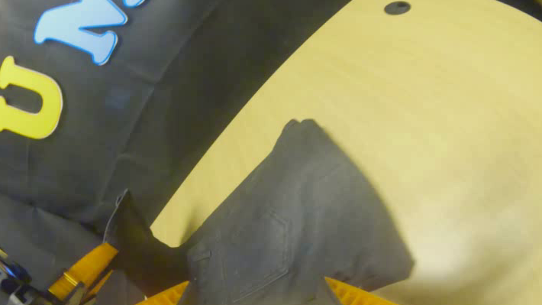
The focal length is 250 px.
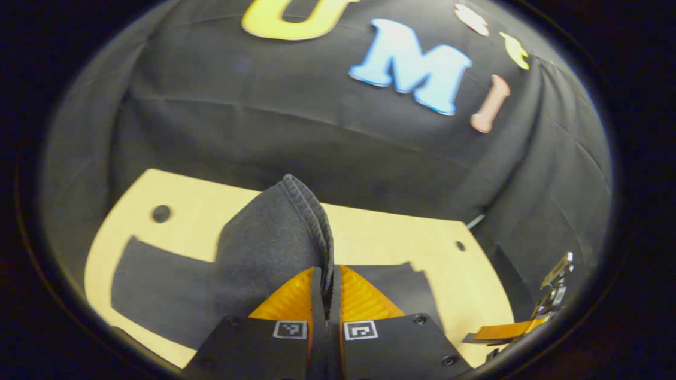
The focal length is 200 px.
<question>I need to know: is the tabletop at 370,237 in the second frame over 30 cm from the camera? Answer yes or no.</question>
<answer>Yes</answer>
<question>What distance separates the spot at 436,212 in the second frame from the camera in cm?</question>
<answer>81.5 cm</answer>
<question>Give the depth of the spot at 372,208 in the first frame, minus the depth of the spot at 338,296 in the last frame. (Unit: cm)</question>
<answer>10.9 cm</answer>
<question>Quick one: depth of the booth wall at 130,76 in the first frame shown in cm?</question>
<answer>61.3 cm</answer>
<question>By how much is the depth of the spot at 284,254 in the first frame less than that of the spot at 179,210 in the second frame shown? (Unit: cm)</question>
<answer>9.4 cm</answer>
